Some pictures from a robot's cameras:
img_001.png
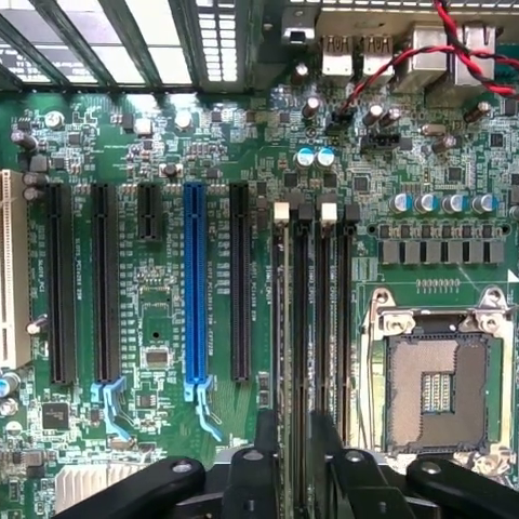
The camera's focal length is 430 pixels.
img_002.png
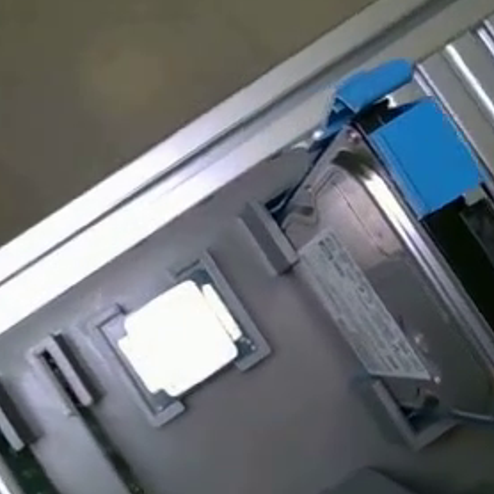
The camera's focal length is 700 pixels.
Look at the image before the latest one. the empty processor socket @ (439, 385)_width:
49 mm
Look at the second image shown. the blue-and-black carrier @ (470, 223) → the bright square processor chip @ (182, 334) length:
156 mm
